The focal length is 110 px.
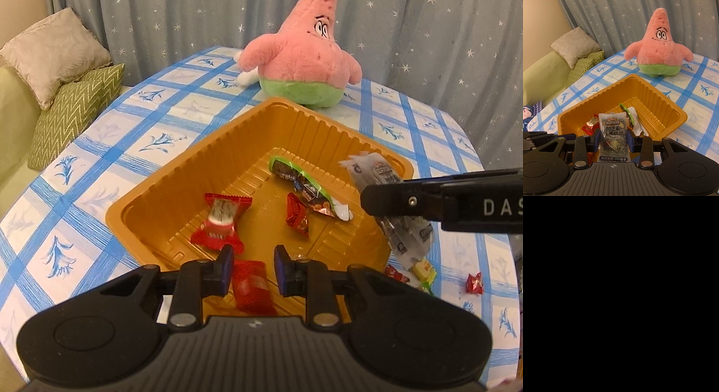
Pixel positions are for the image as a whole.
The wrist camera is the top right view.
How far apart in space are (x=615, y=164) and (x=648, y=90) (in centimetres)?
25.1

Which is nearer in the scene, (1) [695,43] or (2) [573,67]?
(1) [695,43]

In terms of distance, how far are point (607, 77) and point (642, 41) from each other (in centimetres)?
22.3

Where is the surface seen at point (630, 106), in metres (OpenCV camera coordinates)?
(0.028, 0.026, 0.340)

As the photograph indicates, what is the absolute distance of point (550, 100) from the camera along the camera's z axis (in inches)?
43.50

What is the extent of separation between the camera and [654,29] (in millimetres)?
313

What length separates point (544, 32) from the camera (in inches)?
40.17

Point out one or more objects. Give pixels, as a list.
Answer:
- clear sesame-cake packet (612, 129)

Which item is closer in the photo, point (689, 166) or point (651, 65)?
point (689, 166)

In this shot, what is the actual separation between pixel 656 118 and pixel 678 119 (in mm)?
84

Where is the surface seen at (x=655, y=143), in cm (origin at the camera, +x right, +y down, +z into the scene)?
(2.9, 3.8, 8.7)

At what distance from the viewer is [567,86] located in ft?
3.619

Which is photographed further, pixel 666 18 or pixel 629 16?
pixel 629 16

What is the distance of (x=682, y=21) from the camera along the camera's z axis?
1.563ft

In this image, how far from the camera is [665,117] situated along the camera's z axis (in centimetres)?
25.1

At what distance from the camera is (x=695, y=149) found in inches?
7.72

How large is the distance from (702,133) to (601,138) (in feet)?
0.794

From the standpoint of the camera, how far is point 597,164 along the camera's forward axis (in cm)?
5.5
